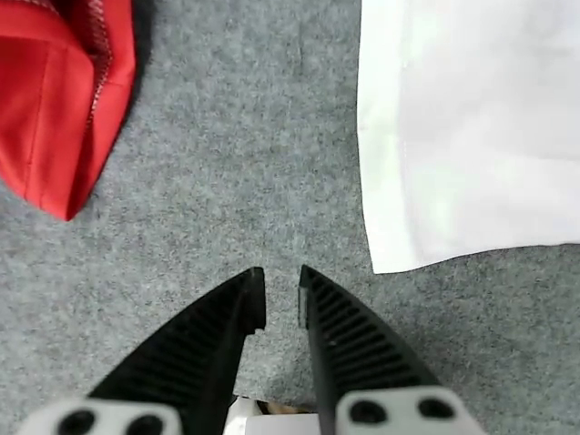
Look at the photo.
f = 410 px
Has the spot at pixel x=439, y=208 got more than 80 mm of space between it and the camera? Format: JSON
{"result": true}

Distance of the spot at pixel x=534, y=297 from the lens (mm)? No need to be exact. Format: JSON
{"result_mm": 217}

What's the as-the-crow-flies distance from the spot at pixel x=439, y=208 to the spot at pixel x=214, y=417 (mm)? No need to be exact. Format: JSON
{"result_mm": 146}

distance camera the spot at pixel x=23, y=116
In mm, please. No need to be exact. Format: JSON
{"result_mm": 158}

Give the depth of the spot at pixel x=214, y=417 relative to the camera. In mm, please. No need to be exact. Format: JSON
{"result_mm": 87}

